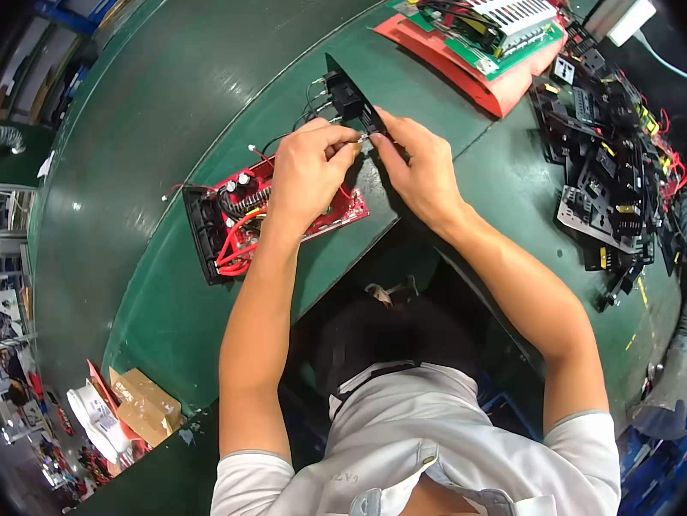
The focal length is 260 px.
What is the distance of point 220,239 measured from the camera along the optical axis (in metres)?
0.318

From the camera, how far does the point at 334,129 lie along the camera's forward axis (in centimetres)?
24.5

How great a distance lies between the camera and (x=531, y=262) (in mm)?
237

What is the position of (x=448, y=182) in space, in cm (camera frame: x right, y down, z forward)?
(10.2, -7.4, 23.7)

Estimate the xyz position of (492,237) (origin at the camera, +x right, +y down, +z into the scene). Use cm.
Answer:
(15.4, -2.2, 24.2)

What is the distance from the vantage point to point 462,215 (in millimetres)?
255

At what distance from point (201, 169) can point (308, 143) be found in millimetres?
225

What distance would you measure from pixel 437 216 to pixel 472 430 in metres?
0.235

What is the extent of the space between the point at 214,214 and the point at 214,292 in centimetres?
11.6

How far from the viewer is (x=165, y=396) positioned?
37.9 centimetres

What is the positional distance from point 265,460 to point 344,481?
0.083 meters

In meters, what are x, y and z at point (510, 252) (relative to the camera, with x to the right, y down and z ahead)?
(0.175, -0.006, 0.237)

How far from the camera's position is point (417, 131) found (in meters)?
0.226

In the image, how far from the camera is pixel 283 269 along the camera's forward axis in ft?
0.847

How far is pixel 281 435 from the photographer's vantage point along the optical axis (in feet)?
0.858

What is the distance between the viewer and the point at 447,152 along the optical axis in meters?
0.230
